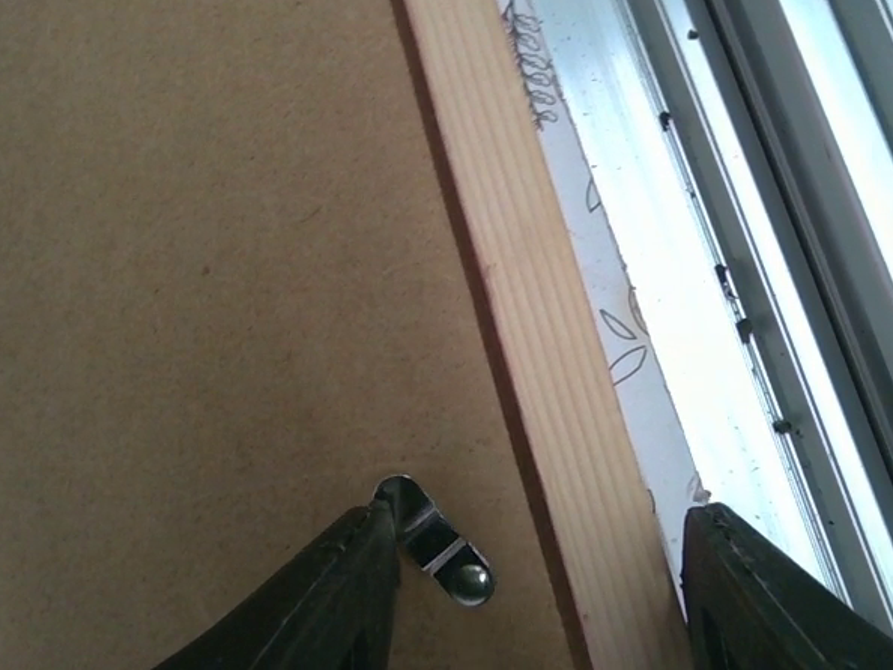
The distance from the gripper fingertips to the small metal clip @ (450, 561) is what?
1.4 centimetres

